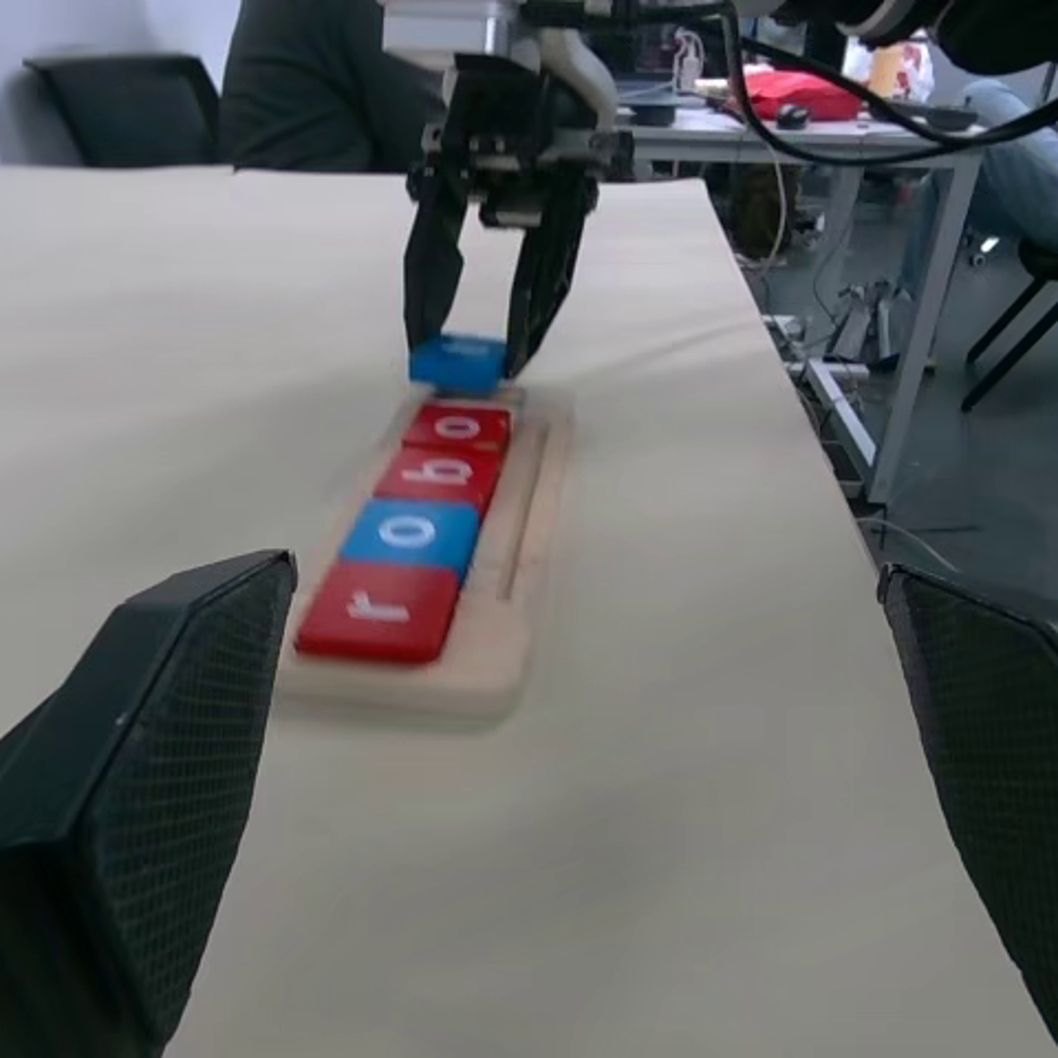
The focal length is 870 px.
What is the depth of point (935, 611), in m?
0.090
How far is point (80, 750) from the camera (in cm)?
6.1
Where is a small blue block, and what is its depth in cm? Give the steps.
Pixel: (450, 362)
Opposite edges: (410, 357), (500, 368)
Size in the image = √((500 − 410)² + (368 − 357)²) = 91 px
Physical size ≈ 3.3 cm
Distance from the camera = focal length × physical size ÷ size in the image = 870 × 3.3 ÷ 91 = 31.5 cm
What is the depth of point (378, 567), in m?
0.197
